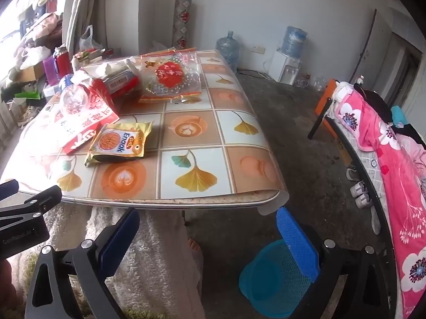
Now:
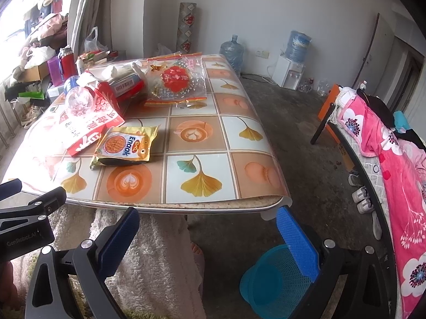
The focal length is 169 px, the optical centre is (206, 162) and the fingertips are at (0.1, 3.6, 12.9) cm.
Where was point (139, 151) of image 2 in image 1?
[134, 147]
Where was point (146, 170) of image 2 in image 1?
[140, 166]
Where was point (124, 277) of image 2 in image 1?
[120, 275]
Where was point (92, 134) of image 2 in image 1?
[87, 132]
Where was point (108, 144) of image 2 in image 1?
[102, 141]
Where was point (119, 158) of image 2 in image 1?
[113, 155]
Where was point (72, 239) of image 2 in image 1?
[68, 238]
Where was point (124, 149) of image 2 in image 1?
[118, 146]
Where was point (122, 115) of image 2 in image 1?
[117, 111]
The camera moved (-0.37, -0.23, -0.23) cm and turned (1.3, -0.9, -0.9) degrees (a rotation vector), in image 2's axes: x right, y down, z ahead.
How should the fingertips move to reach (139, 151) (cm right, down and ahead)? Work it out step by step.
Match in image 1: (134, 147)
Lens distortion: small
Without the rotation = (134, 147) rotated by (-1.3, 0.9, 0.9) degrees = (137, 150)
Shift in x = 137 − 139 = -2 px, too small to triangulate
Estimated depth ≈ 24.5 cm
Right of the camera ≈ -10.2 cm
Down from the camera ≈ -1.6 cm
Offset = (right, down, depth) − fingertips = (-10.2, -1.6, 24.5) − (0.1, 3.6, 12.9) = (-10.3, -5.2, 11.6) cm
Is that point where the fingertips would close? no
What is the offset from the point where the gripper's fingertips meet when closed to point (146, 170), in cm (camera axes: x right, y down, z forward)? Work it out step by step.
Match in image 1: (140, 166)
Lens distortion: small
Without the rotation = (140, 166) rotated by (-1.3, 0.9, 0.9) degrees = (143, 169)
Shift in x = 143 − 146 = -3 px, too small to triangulate
Estimated depth ≈ 23.3 cm
Right of the camera ≈ -8.6 cm
Down from the camera ≈ 1.2 cm
Offset = (right, down, depth) − fingertips = (-8.6, 1.2, 23.3) − (0.1, 3.6, 12.9) = (-8.7, -2.4, 10.4) cm
Is that point where the fingertips would close? no
